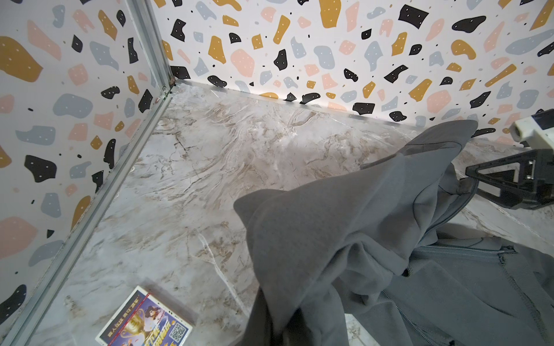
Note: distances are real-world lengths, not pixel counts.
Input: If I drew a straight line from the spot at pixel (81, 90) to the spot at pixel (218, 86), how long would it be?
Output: roughly 27.9 centimetres
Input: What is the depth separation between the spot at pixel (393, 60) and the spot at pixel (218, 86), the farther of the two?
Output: roughly 8.6 centimetres
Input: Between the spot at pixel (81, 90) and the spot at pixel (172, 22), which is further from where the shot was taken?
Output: the spot at pixel (172, 22)
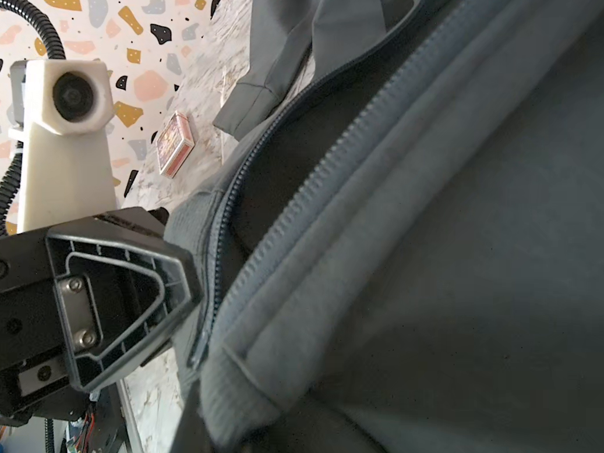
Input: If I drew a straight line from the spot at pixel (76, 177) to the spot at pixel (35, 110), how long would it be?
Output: roughly 3.4 centimetres
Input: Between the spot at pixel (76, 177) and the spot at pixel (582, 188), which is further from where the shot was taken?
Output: the spot at pixel (76, 177)
